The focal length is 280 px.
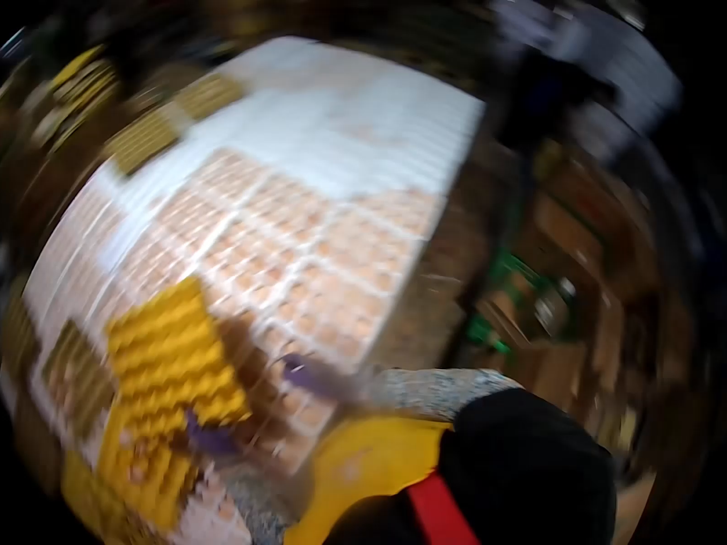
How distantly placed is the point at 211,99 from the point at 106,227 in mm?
653

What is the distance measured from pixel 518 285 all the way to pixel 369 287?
1.059m

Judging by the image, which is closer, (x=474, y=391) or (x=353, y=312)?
(x=474, y=391)

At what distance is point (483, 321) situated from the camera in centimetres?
135.2

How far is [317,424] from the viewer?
569 millimetres

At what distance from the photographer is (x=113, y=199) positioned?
2.235ft

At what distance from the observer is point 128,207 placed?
0.671m

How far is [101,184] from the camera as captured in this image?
671mm

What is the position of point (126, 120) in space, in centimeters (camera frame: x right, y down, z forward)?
(-136.4, -87.7, 98.8)

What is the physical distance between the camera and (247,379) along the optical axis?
57.7 cm

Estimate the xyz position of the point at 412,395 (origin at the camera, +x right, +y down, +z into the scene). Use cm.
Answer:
(7.5, 18.5, 38.9)

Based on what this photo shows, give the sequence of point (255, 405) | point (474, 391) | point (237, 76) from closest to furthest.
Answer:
1. point (474, 391)
2. point (255, 405)
3. point (237, 76)

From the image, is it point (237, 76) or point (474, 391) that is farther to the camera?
point (237, 76)

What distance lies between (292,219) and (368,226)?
0.207 m

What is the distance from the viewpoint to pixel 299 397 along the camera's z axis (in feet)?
1.927

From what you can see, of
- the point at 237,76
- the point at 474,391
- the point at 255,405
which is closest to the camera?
the point at 474,391

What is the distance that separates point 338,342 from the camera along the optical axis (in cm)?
63.6

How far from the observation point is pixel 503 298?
4.400ft

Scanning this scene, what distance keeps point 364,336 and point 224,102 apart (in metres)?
1.019

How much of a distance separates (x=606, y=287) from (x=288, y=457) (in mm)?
1834

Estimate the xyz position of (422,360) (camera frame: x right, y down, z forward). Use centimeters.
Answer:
(32.7, 48.2, 146.4)

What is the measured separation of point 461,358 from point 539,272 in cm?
66.0
